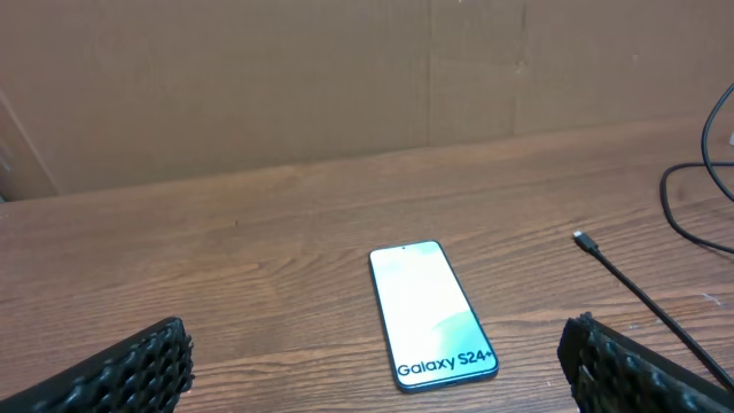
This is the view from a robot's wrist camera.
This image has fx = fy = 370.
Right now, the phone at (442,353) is 0.202 m from the gripper tips.
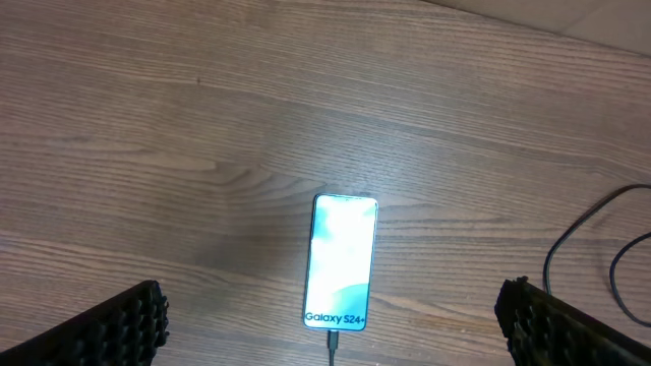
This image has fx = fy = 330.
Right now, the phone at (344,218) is 0.298 m from the gripper tips.
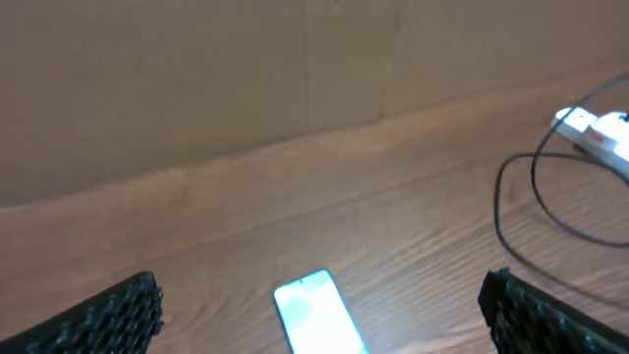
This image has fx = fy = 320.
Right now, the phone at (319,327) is 0.295 m from the gripper tips.
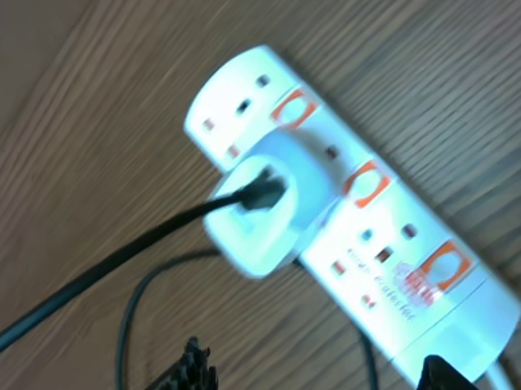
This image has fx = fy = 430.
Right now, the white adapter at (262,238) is 0.112 m from the gripper tips.
